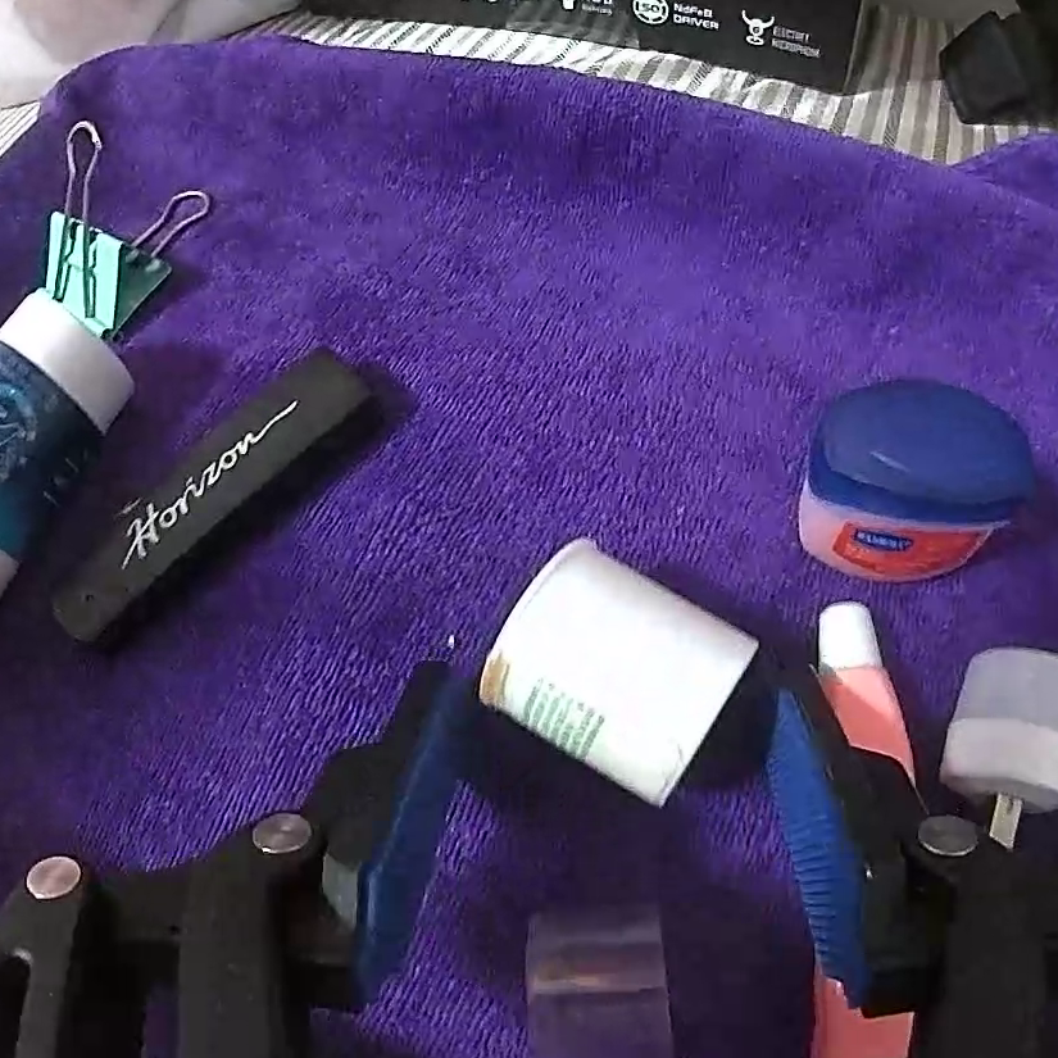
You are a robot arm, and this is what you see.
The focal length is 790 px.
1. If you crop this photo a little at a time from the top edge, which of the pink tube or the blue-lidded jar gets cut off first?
the blue-lidded jar
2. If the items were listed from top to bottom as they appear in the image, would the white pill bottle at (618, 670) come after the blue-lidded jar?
yes
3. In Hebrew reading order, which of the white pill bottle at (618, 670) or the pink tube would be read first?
the pink tube
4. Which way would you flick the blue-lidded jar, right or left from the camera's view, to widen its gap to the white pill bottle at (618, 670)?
right
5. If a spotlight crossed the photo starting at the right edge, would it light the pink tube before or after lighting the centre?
before
